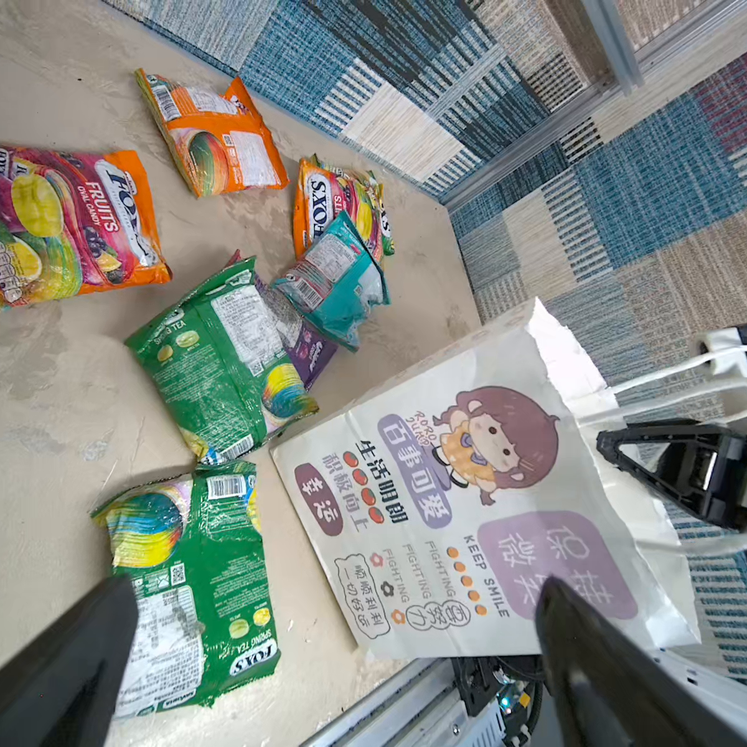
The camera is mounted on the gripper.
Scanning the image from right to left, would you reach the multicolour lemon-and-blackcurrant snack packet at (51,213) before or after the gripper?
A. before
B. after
B. after

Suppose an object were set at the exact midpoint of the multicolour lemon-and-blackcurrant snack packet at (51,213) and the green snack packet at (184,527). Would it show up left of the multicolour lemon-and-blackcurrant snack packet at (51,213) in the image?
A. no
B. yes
A. no

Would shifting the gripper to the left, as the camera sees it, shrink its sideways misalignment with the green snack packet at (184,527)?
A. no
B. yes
B. yes

